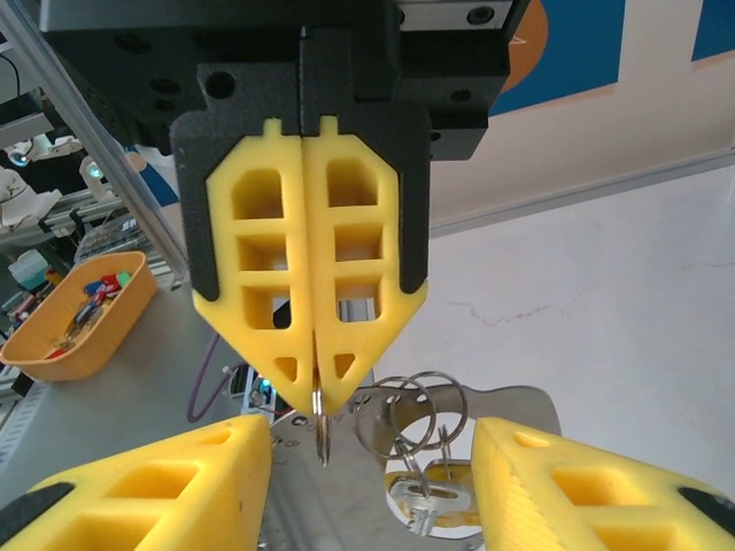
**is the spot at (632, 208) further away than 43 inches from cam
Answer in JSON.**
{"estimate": false}

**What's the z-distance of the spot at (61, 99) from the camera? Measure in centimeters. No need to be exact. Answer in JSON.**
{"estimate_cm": 63}

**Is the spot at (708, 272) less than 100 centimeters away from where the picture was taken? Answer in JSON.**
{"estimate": true}

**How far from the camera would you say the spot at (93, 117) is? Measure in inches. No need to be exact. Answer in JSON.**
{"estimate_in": 26}

